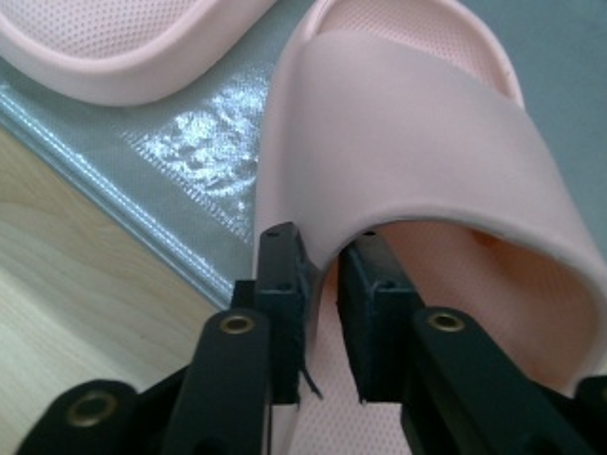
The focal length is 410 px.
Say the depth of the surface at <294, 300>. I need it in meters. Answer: Approximately 0.075 m.
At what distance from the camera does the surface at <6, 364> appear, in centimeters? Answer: Approximately 29.3 cm.
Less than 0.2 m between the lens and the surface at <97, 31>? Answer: Yes.
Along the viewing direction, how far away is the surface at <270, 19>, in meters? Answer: Approximately 0.187 m.
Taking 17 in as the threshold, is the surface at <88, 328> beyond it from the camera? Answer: No.
